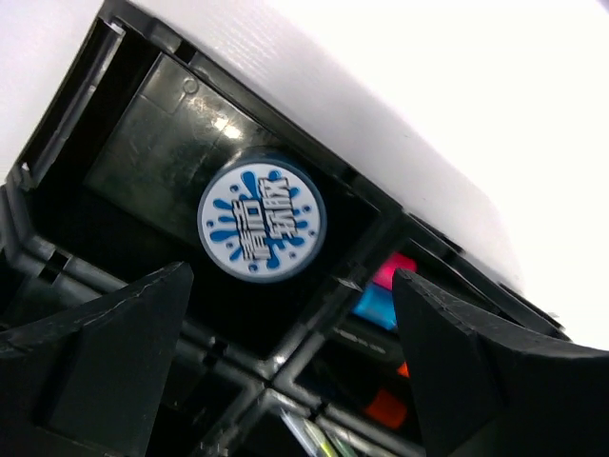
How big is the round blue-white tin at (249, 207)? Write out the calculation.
Physical size ≈ 6.4 cm
Opposite edges: (216, 174), (307, 265)
Size in the image = √((307 − 216)² + (265 − 174)²) = 129 px
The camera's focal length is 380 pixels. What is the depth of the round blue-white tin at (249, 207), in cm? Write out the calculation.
Distance = focal length × physical size ÷ size in the image = 380 × 6.4 ÷ 129 = 18.9 cm
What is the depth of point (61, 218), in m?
0.20
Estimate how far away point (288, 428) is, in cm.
30.3
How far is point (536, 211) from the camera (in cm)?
28.0
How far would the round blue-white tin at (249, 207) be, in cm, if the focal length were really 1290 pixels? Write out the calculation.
Distance = focal length × physical size ÷ size in the image = 1290 × 6.4 ÷ 129 = 64.0 cm
